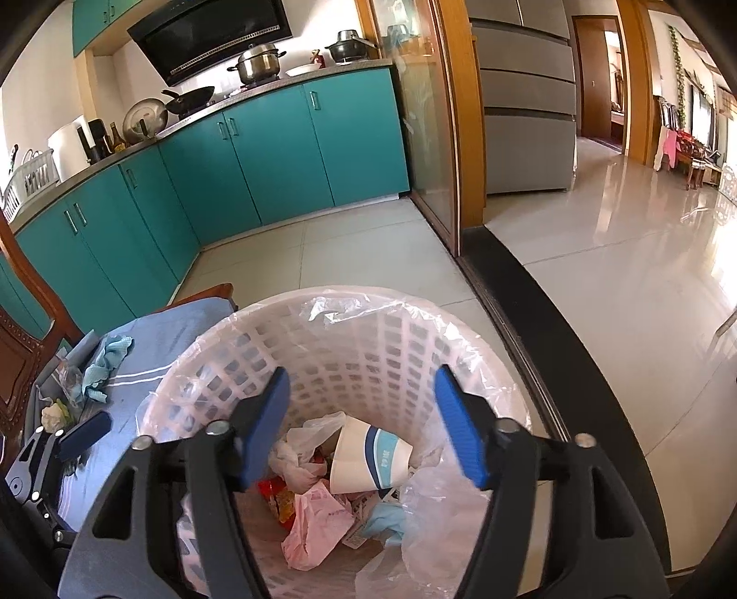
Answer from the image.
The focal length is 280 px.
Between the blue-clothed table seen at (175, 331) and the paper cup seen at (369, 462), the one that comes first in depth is the paper cup.
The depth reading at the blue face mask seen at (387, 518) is 10.0 inches.
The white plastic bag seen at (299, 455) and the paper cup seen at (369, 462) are 3.0 inches apart.
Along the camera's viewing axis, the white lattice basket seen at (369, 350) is 10.4 inches out.
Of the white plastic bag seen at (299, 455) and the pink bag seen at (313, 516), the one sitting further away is the white plastic bag.
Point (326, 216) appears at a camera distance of 59.3 inches.
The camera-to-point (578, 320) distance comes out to 28.0 inches.
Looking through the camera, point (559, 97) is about 37.6 inches away.
